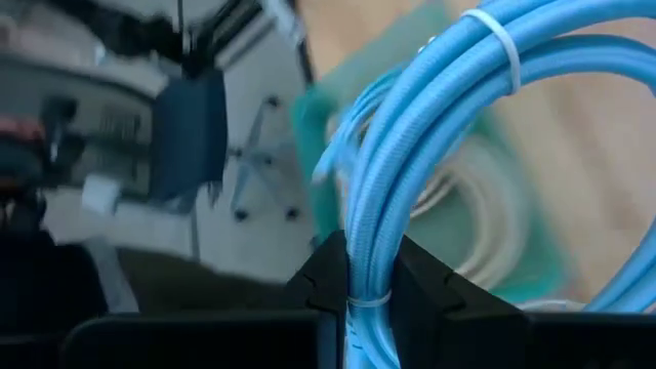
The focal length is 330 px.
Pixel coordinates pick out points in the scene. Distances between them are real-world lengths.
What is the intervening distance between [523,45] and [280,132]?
169.9cm

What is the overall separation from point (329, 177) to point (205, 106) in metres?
1.01

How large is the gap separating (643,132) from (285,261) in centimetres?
145.6

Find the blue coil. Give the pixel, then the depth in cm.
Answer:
(361, 246), 8.5 cm

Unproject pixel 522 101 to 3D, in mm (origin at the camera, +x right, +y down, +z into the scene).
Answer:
(172, -75, 291)

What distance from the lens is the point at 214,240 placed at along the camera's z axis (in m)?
1.93

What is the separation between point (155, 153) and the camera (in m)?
1.41

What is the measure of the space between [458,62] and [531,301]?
260mm

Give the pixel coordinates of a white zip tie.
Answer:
(361, 303)

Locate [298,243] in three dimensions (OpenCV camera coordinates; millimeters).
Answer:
(-140, 264, 1545)

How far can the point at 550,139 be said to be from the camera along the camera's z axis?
0.27 metres

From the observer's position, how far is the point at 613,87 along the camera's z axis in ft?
0.83

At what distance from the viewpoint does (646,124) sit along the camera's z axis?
0.785 feet

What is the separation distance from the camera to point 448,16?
0.34 m

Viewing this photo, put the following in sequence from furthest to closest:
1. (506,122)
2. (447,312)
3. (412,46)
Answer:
(412,46)
(506,122)
(447,312)

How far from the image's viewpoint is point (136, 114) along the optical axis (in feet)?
4.64

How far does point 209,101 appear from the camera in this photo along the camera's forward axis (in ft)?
4.00

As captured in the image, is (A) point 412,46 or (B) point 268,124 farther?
(B) point 268,124

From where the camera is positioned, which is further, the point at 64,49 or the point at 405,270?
the point at 64,49
